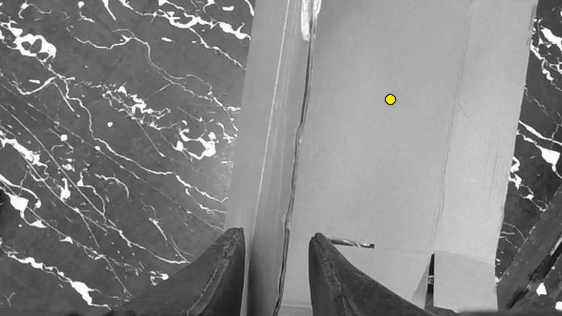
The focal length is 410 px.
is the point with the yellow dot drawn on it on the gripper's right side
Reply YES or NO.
YES
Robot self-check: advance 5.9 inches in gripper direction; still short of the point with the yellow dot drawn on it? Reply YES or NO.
YES
